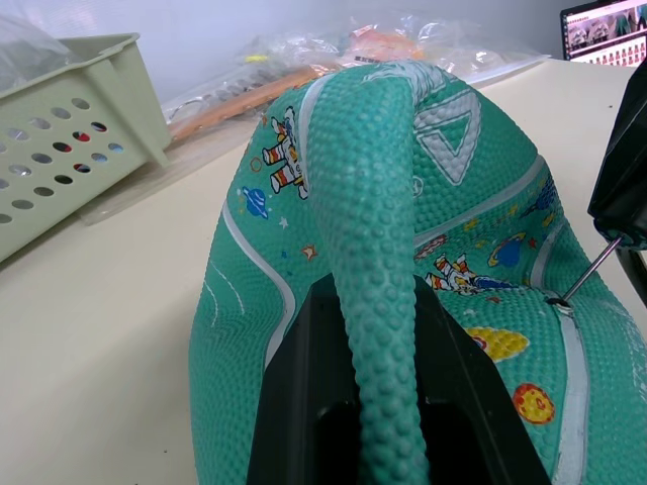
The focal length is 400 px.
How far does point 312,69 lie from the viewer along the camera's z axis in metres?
0.516

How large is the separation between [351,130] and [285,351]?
0.038m

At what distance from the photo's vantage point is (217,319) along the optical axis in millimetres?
138

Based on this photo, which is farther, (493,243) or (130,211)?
(130,211)

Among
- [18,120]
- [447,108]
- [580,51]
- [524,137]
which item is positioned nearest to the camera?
[447,108]

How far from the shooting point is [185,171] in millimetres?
404

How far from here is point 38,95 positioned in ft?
0.969

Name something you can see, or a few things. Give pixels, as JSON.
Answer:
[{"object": "needle", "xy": [588, 271]}]

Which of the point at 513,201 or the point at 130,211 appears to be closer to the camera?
the point at 513,201

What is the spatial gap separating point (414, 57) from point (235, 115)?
9.99 inches

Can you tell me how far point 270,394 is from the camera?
2.37 inches

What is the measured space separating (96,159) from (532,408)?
37.3cm

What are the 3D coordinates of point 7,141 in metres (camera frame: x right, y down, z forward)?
(-0.230, -0.074, 0.283)

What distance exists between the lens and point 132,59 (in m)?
0.351

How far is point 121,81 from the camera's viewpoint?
1.129 feet

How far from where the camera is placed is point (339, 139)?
6.8 cm

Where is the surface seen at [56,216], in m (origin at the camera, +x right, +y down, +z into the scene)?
(-0.221, -0.022, 0.323)

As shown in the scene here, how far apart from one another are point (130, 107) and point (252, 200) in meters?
0.295
